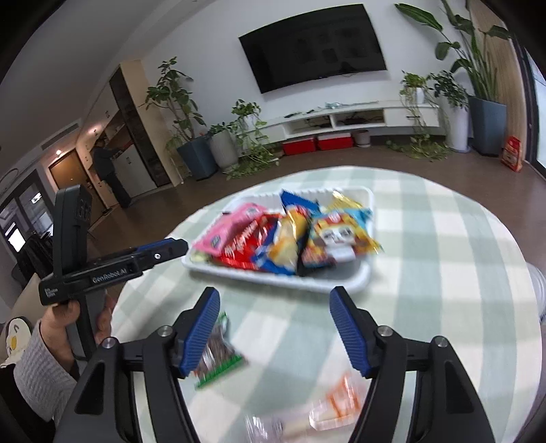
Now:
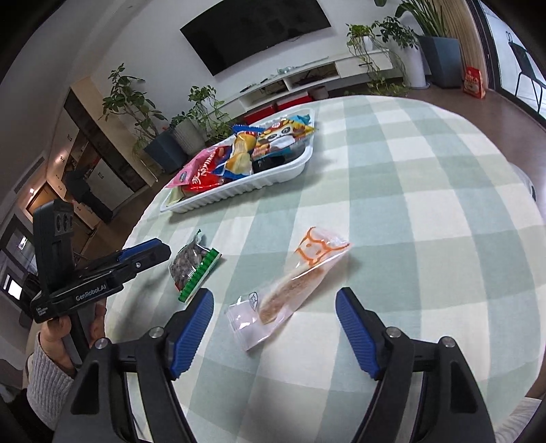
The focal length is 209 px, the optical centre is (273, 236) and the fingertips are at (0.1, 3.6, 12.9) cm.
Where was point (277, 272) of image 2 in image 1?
[303, 399]
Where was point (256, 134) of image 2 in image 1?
[308, 214]
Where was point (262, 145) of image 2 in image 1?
[316, 247]
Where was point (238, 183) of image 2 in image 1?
[277, 281]
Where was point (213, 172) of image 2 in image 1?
[252, 257]
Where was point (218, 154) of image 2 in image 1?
[259, 226]
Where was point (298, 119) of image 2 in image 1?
[360, 218]
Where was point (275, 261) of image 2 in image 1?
[303, 386]
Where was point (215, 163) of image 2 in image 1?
[255, 240]
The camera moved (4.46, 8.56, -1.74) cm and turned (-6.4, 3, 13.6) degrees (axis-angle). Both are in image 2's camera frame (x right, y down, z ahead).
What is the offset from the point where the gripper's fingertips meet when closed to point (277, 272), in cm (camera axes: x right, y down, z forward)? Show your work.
In image 1: (303, 399)
Lens distortion: too large to triangulate
Estimated depth ≈ 17.2 cm
Right of the camera = (x − centre x) × depth ÷ focal length = (277 − 273) × 17.2 ÷ 209 = 0.3 cm
Down from the camera = (y − centre y) × depth ÷ focal length = (272 − 236) × 17.2 ÷ 209 = 3.0 cm
Offset = (right, down, depth) − fingertips = (0.3, 3.0, 17.2) − (0.1, 3.6, 12.9) = (0.2, -0.6, 4.3) cm
Between the fingers? no
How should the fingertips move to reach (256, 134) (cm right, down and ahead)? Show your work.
In image 1: (308, 214)
Lens distortion: too large to triangulate
Estimated depth ≈ 28.2 cm
Right of the camera ≈ -2.5 cm
Down from the camera ≈ -15.1 cm
Offset = (right, down, depth) − fingertips = (-2.5, -15.1, 28.2) − (0.1, 3.6, 12.9) = (-2.6, -18.7, 15.3) cm
Between the fingers? no
